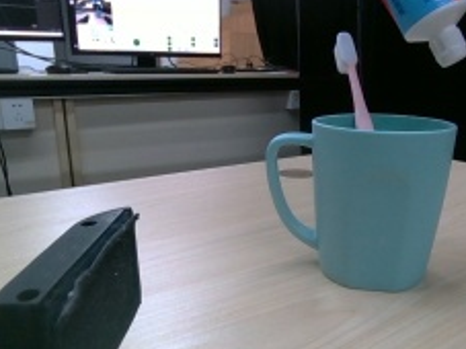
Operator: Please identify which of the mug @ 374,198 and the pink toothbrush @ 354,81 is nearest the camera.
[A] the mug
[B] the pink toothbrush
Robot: A
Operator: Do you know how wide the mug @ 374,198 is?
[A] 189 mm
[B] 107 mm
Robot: B
